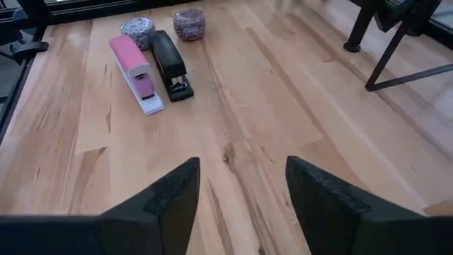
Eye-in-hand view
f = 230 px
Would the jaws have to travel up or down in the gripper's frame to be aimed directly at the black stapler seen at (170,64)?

up

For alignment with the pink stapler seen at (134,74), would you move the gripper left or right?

left

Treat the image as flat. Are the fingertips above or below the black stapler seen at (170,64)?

below

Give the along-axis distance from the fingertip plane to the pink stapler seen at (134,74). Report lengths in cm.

18.7 centimetres

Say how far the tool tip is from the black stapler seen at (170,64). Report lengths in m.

0.238 metres

